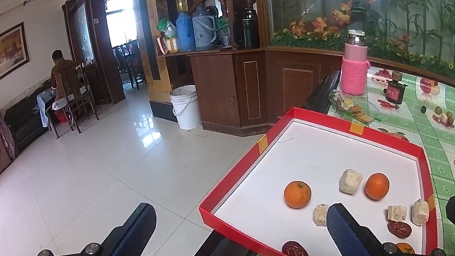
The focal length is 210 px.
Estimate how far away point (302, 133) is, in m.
0.34
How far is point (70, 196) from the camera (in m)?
1.22
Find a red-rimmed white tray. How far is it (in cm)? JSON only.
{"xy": [310, 147], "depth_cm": 30.9}
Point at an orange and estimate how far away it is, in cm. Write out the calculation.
Location: (297, 193)
Endpoints: (283, 194), (311, 194)
Apparent size = 311 − 283 = 28 px
Physical size ≈ 3.0 cm
Distance = focal length × physical size ÷ apparent size = 210 × 3.0 ÷ 28 = 22.5 cm
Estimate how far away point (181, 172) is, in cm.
141.1
